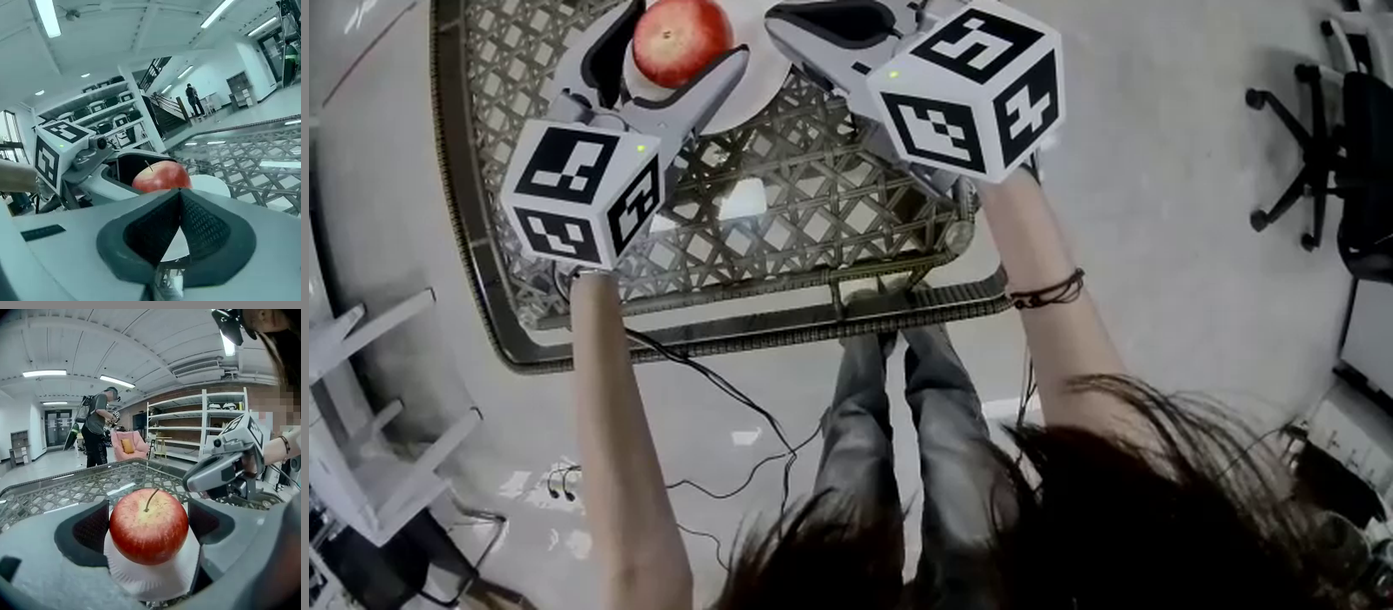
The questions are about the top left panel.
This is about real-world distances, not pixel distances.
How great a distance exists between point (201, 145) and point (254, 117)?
121.96 inches

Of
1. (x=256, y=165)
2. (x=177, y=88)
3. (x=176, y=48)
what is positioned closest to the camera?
(x=256, y=165)

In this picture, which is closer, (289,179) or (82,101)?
(289,179)

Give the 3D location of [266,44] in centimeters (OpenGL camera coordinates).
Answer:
(498.4, 454.3, -305.2)

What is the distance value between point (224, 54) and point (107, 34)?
4.053 meters

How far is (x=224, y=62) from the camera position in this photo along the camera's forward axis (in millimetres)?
3566

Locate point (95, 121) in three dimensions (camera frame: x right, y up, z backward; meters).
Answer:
(-1.223, 0.583, -2.789)

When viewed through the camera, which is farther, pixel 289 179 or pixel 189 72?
pixel 189 72

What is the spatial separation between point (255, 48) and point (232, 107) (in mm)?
3156

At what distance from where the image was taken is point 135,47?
2741 millimetres

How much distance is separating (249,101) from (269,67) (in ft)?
8.905

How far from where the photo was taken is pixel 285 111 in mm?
1611

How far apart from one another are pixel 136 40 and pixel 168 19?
0.933 m

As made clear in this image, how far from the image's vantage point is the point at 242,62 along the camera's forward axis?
3091 mm

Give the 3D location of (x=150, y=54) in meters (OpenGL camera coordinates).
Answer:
(-0.115, 2.729, -3.141)

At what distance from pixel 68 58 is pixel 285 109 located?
490.2 centimetres

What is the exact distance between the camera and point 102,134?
101.36 inches

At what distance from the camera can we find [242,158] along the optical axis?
0.230m

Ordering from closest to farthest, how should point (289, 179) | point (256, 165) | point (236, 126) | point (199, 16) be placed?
1. point (289, 179)
2. point (256, 165)
3. point (236, 126)
4. point (199, 16)

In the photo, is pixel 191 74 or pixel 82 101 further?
pixel 191 74

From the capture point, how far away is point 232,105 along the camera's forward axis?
4165 mm

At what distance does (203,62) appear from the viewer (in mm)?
4193

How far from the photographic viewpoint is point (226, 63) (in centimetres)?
354.5
